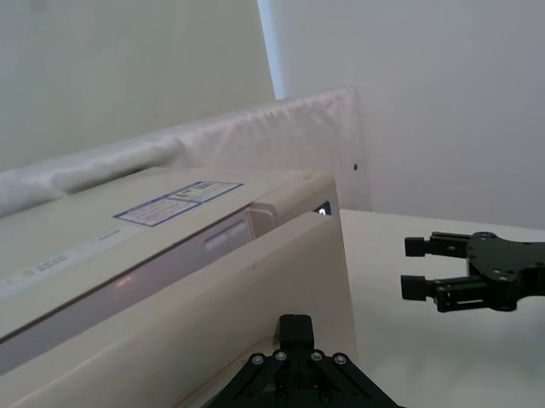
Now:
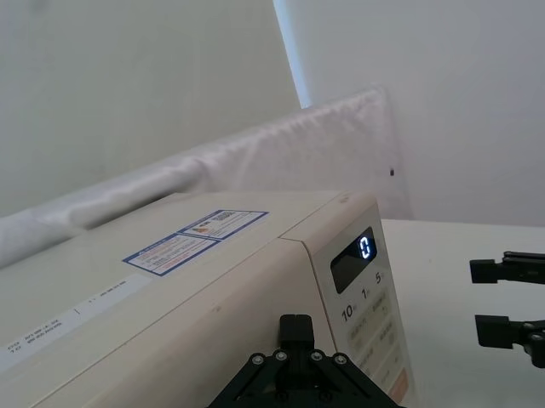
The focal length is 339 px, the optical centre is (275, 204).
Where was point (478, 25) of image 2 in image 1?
[439, 40]
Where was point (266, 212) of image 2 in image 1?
[242, 184]
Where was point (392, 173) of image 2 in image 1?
[355, 168]
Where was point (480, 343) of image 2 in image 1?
[403, 297]
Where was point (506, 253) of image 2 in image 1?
[433, 233]
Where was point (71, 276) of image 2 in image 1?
[65, 228]
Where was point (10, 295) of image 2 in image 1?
[6, 241]
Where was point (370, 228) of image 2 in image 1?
[327, 202]
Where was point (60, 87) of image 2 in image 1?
[42, 54]
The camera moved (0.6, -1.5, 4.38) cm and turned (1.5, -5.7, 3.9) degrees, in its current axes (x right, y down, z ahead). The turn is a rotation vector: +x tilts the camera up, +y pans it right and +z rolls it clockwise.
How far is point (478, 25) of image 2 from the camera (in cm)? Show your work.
In image 1: (439, 40)
Lens distortion: small
With the camera's turn undone = (439, 40) rotated by (-1.5, 5.7, -3.9) degrees = (468, 30)
Shift in x = 468 - 478 = -10 px
Pixels from centre = 468 - 275 = 193 px
Depth = (focal length * move right - pixels from centre * move ahead) / shift = (339 * 0.6 - 193 * 4.38) / (-10) = (203.4 - 845.34) / (-10) = -641.94 / (-10) = 64.2 cm
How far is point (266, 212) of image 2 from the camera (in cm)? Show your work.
In image 1: (242, 184)
Lens distortion: small
With the camera's turn undone = (242, 184) rotated by (-1.5, 5.7, -3.9) degrees = (275, 194)
Shift in y = 194 - 212 = -18 px
Pixels from centre = 194 - 204 = -10 px
Depth = (focal length * move down - pixels from centre * move ahead) / shift = (339 * (-1.5) - (-10) * 4.38) / (-18) = (-508.5 - (-43.8)) / (-18) = -464.7 / (-18) = 25.8 cm
